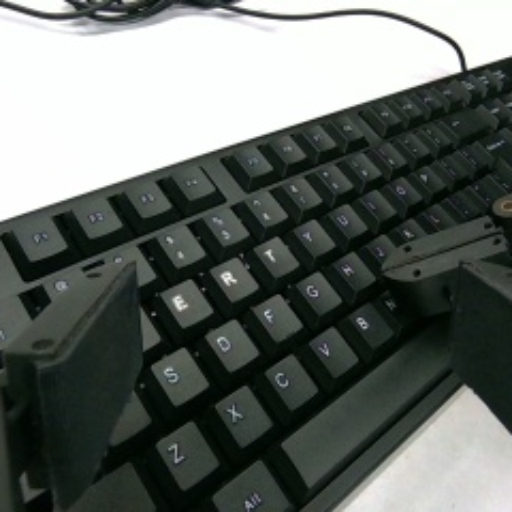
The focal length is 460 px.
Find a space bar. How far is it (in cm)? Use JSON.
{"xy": [338, 434], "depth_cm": 13.9}
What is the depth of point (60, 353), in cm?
6.7
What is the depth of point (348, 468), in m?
0.138
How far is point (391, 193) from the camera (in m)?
0.202
